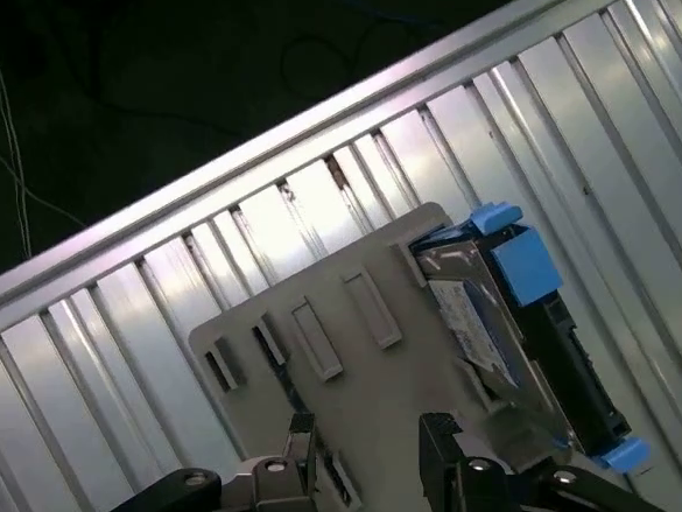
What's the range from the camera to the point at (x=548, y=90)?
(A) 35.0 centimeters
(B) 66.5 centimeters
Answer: (A)
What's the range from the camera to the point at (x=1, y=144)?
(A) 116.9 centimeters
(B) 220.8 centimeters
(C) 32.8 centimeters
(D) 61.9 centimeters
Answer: (A)
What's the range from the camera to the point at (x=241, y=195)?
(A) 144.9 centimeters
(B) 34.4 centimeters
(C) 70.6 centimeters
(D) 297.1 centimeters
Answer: (B)
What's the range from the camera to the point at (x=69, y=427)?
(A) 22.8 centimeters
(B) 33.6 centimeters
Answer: (B)
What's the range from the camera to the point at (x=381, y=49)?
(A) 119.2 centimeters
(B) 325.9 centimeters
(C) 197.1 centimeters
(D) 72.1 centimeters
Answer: (A)
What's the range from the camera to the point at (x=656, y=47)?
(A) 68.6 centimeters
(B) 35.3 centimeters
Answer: (B)
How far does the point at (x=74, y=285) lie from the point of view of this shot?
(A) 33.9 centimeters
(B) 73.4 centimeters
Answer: (A)
